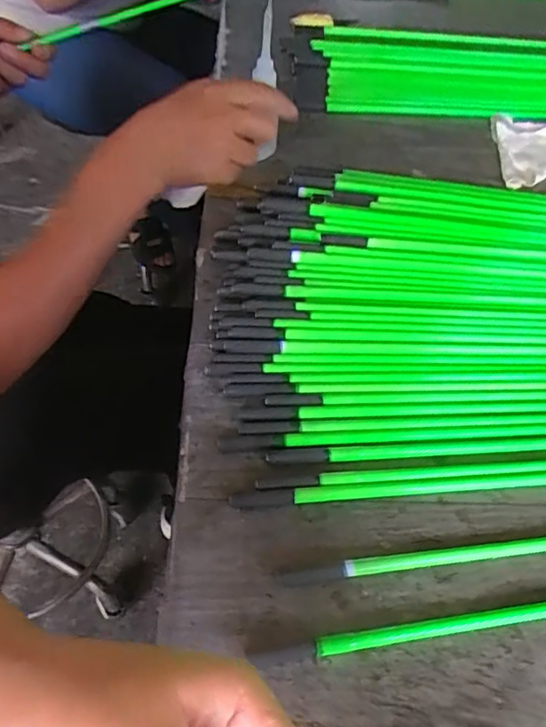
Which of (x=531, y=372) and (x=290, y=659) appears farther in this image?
(x=531, y=372)

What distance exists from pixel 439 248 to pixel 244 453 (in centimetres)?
23.7

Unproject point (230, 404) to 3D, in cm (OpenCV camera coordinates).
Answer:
(-2.8, 2.8, 37.6)

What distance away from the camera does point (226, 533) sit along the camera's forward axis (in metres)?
0.316

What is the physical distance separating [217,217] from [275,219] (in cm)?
6.1

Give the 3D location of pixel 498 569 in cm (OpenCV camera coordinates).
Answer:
(12.8, 11.7, 31.2)

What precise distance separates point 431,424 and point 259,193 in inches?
10.49

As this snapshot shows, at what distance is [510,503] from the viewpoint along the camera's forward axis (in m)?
0.341

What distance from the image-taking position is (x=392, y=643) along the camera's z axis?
0.277 m

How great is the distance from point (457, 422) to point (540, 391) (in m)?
0.071

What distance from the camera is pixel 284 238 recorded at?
0.467 m

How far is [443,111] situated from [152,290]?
113.7cm

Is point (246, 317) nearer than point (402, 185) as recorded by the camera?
Yes

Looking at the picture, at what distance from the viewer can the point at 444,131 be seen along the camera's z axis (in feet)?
2.162

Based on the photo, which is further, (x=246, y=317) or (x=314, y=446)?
(x=246, y=317)

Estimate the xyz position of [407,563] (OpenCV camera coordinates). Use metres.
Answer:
(0.076, 0.112, 0.308)

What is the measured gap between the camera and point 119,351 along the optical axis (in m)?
0.641

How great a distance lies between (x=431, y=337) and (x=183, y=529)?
0.222 m

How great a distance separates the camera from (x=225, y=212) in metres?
0.516

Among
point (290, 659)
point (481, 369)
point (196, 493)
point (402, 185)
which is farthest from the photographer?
point (402, 185)

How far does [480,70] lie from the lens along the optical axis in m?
0.707

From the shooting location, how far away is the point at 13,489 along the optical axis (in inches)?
24.96

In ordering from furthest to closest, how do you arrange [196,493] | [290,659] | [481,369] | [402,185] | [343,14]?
[343,14] → [402,185] → [481,369] → [196,493] → [290,659]
